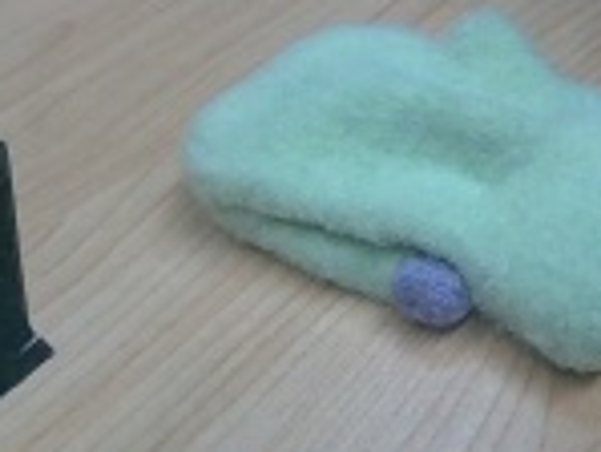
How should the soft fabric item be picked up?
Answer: pinch a fold and lift gently
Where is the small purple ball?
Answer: against the edge of the green mitten
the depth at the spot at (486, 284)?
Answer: 16.2 centimetres
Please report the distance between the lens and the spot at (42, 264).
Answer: 20.9 centimetres
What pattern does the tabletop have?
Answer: light wood grain
